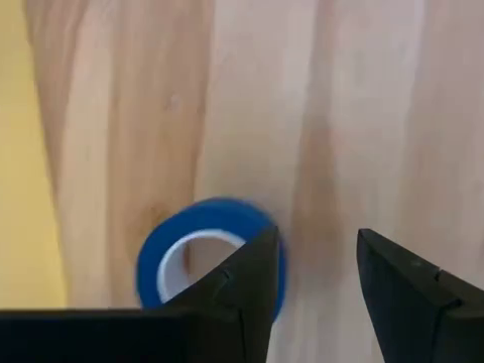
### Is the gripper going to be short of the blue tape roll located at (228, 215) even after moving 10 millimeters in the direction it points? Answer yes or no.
yes

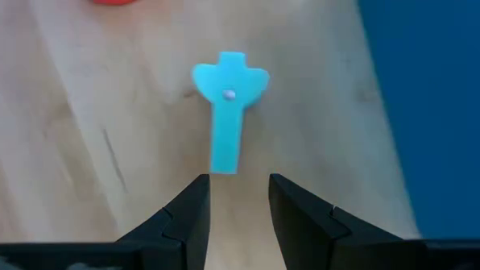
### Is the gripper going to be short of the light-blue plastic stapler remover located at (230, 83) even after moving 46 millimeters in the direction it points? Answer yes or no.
no

